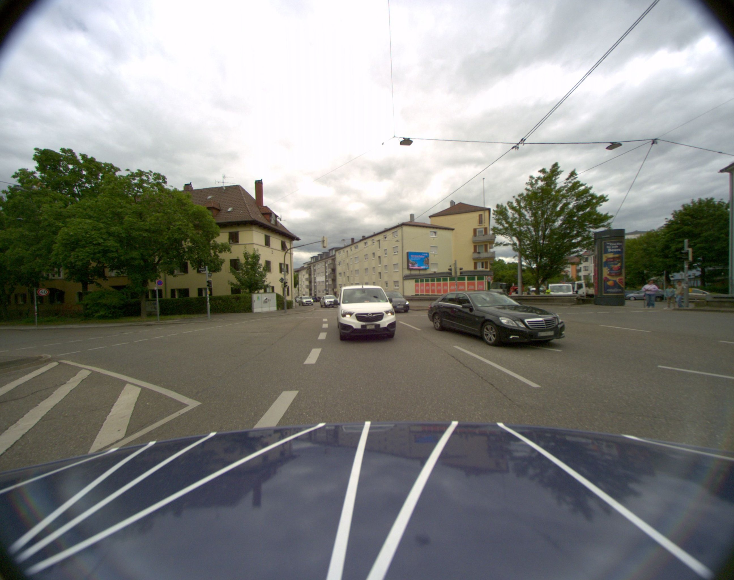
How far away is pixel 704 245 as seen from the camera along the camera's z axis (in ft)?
109

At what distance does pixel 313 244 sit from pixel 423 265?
2514 cm

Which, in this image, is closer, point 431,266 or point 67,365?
point 67,365

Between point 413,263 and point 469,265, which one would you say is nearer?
point 413,263

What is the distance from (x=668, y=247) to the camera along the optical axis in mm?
37403

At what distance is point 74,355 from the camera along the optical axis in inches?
335

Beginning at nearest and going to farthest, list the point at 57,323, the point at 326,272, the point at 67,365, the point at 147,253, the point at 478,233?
1. the point at 67,365
2. the point at 147,253
3. the point at 57,323
4. the point at 478,233
5. the point at 326,272

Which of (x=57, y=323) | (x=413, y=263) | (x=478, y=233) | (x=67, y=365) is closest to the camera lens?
(x=67, y=365)

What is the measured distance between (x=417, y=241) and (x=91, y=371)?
4050 centimetres

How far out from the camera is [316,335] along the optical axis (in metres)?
10.2

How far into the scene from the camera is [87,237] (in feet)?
51.3

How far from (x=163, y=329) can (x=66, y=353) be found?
6.84 m

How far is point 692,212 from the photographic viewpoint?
3456 cm

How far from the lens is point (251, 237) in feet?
87.5

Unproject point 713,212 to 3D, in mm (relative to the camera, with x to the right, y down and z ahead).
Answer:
(46465, -10861, 34736)

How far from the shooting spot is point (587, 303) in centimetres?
1814

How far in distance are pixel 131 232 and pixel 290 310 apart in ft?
43.1

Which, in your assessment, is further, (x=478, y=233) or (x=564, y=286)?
(x=478, y=233)

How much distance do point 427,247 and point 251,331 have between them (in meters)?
36.1

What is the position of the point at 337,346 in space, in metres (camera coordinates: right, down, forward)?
(-0.95, 1.65, 7.89)

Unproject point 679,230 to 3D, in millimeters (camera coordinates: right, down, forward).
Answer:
(42670, -8511, 35341)

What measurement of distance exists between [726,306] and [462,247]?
3509cm

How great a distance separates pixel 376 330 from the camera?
7466 mm
